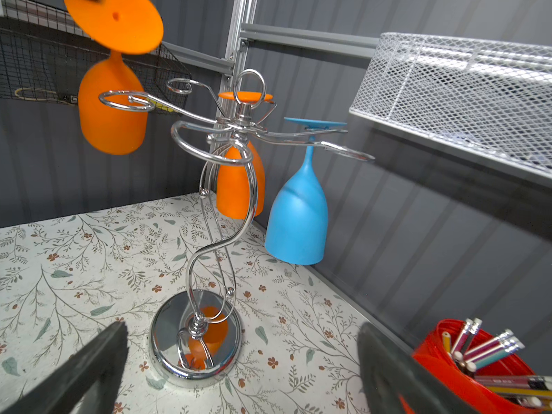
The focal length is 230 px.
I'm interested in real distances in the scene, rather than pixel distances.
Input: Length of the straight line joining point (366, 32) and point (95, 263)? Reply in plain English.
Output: Estimated: 67.7 cm.
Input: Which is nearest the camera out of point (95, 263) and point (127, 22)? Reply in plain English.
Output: Point (127, 22), by the look of it.
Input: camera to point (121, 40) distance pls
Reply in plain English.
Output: The camera is 17.6 cm from point (121, 40).
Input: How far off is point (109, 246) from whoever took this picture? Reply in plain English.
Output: It's roughly 45.1 cm from the lens.
